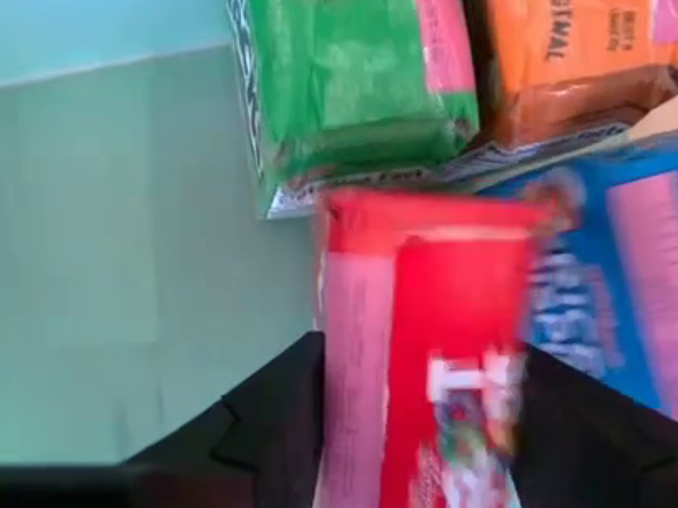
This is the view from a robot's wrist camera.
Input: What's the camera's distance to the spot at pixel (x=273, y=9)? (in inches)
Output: 3.6 in
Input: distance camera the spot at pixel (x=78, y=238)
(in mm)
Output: 206 mm
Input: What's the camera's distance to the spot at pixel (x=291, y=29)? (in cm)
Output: 9.0 cm
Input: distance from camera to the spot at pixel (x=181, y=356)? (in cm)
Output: 20.9 cm
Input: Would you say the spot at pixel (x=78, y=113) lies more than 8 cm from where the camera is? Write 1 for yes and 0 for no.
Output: 1
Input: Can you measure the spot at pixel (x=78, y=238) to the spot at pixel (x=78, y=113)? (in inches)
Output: 1.8 in
